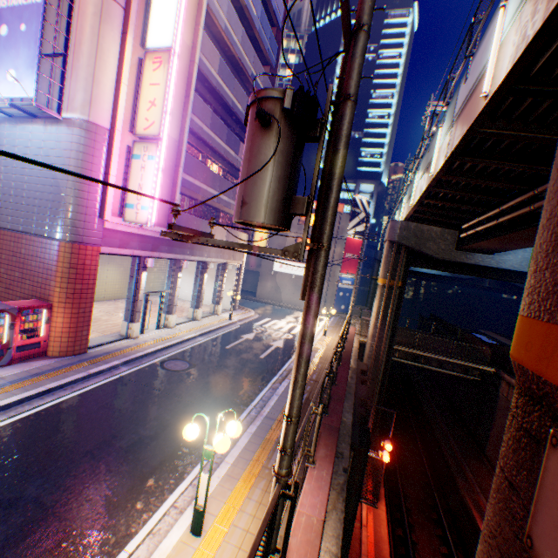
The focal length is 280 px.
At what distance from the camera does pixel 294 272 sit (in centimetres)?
3369

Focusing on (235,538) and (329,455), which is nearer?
(235,538)

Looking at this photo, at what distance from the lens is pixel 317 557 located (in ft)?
13.4

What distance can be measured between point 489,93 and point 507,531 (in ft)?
25.0

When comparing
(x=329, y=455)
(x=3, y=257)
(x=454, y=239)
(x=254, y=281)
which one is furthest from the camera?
(x=254, y=281)

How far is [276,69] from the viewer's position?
23.6 meters

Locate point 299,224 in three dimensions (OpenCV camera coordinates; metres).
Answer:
(2.48, -6.59, 33.75)

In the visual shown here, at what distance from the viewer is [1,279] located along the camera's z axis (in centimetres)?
1155

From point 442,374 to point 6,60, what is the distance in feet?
130

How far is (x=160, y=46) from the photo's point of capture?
11.1 metres

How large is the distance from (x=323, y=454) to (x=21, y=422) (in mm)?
7946

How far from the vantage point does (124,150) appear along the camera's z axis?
38.2 ft

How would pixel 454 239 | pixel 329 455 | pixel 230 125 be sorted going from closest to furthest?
pixel 329 455
pixel 454 239
pixel 230 125

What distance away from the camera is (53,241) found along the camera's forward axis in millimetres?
10633

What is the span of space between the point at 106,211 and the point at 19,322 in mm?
4911

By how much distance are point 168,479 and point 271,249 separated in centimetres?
617

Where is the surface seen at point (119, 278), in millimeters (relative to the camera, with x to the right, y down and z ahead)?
(-12419, -34, 21656)

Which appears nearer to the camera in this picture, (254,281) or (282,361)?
(282,361)

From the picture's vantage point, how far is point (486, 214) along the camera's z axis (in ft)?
43.4

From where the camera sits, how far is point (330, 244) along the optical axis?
353 centimetres

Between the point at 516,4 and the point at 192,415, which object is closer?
the point at 516,4

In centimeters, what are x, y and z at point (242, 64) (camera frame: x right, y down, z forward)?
(-242, -1440, 1869)

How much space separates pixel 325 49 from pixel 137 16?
6423cm
